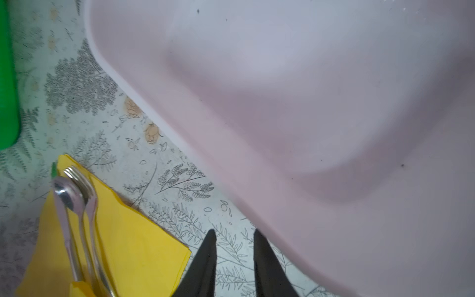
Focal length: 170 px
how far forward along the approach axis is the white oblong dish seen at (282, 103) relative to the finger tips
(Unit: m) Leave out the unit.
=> 0.07
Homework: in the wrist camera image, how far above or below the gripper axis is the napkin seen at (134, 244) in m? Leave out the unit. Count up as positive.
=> -0.08
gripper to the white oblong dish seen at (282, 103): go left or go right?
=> right
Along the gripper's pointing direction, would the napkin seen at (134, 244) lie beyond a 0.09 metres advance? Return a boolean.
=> false
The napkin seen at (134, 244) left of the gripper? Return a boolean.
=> true
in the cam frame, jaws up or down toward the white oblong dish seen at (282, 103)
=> up
